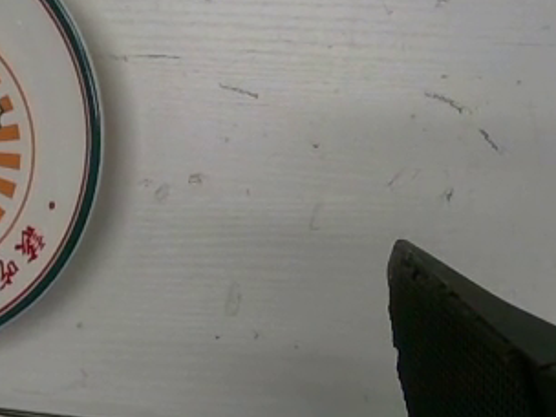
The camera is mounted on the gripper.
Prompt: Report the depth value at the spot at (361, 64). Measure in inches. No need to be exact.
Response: 11 in

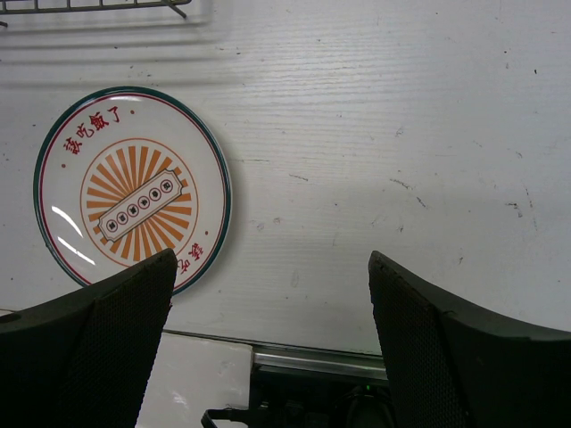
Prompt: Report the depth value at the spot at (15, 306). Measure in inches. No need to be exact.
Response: 13 in

